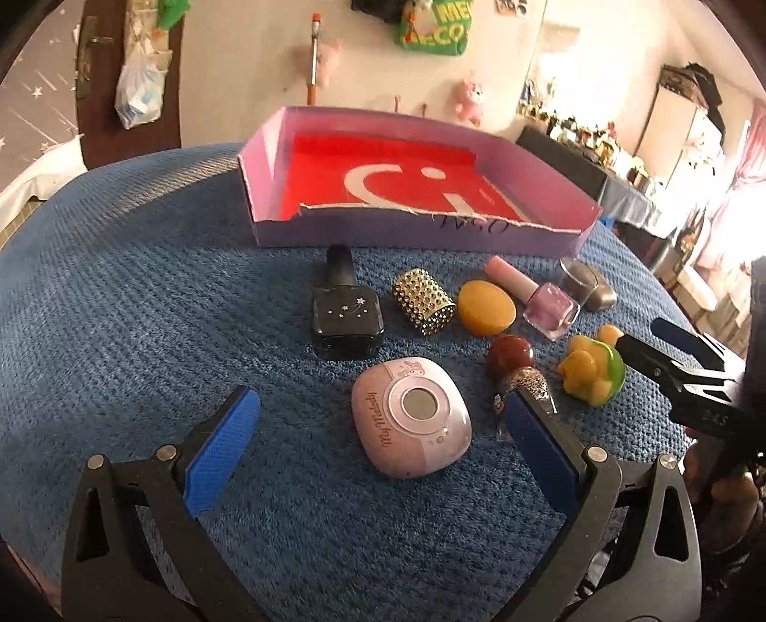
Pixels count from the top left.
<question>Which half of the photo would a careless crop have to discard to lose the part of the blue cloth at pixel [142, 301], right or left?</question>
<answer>Left.</answer>
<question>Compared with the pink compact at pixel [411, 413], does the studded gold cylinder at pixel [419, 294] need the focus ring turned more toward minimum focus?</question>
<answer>No.</answer>
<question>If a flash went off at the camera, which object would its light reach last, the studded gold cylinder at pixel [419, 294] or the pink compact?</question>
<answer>The studded gold cylinder.</answer>
